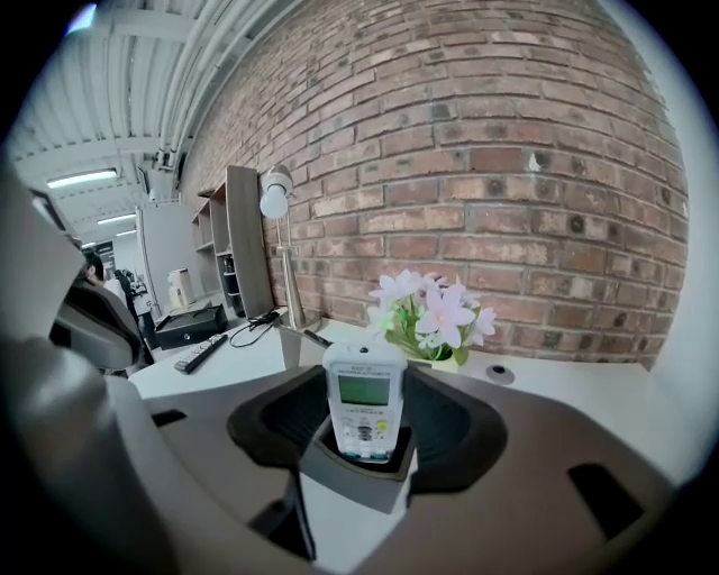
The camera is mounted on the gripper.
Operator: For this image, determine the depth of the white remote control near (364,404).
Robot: 95 mm
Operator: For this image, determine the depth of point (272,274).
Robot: 673 mm
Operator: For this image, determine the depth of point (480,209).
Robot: 270 mm
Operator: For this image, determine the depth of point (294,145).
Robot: 443 mm
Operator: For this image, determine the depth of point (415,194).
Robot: 325 mm
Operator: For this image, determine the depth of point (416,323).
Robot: 185 mm
